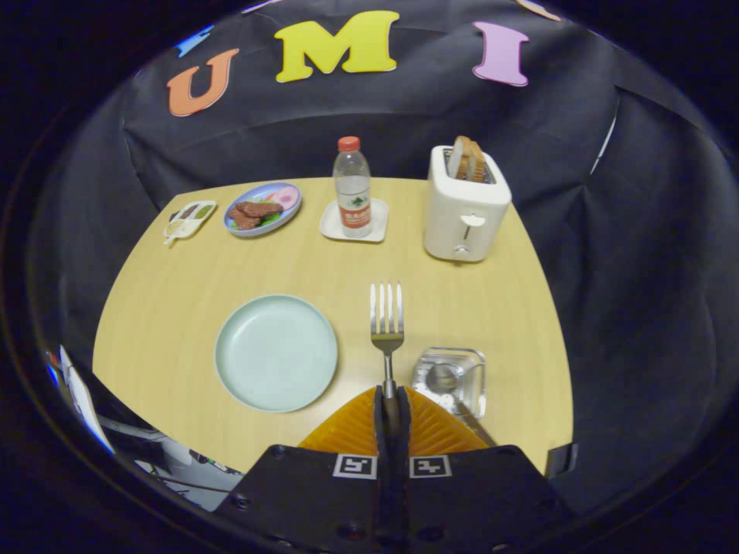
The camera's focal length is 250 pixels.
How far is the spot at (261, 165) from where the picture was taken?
71.1 centimetres.
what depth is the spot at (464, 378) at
30.8 centimetres.
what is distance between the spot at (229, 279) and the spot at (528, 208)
94.7 centimetres.
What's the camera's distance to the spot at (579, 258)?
62.8 centimetres.
